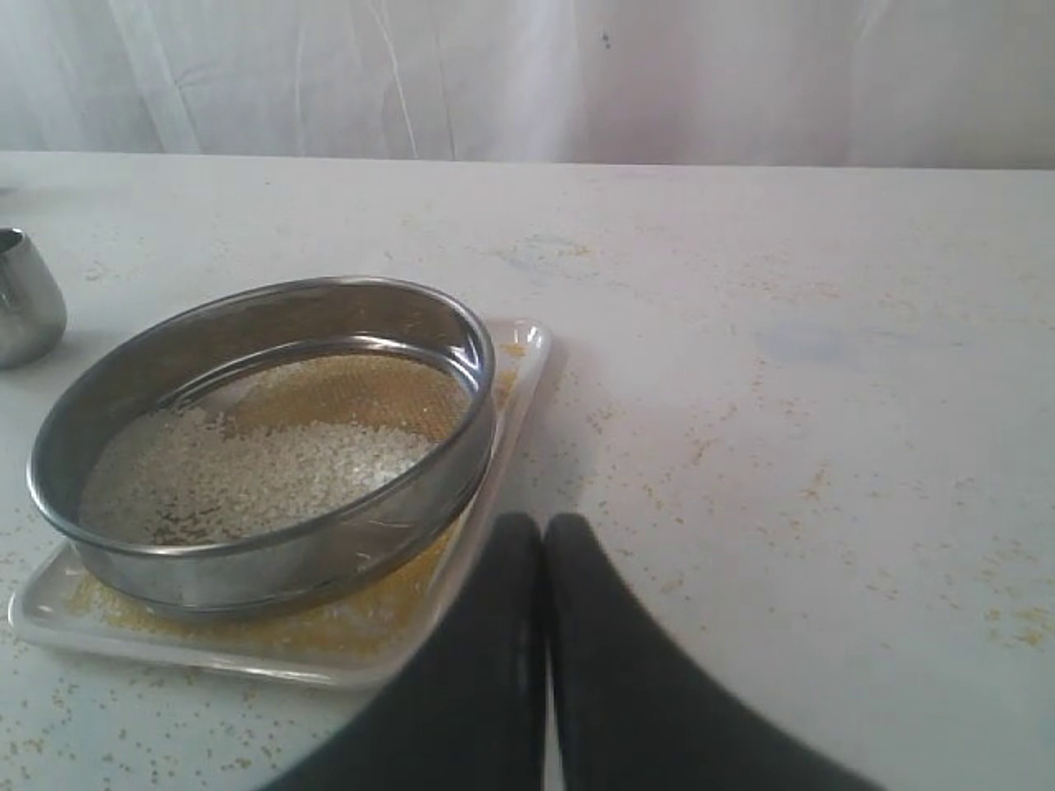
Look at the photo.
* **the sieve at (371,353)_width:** 18.3 cm
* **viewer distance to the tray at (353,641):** 31.4 cm
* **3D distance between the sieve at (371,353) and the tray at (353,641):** 18.9 cm
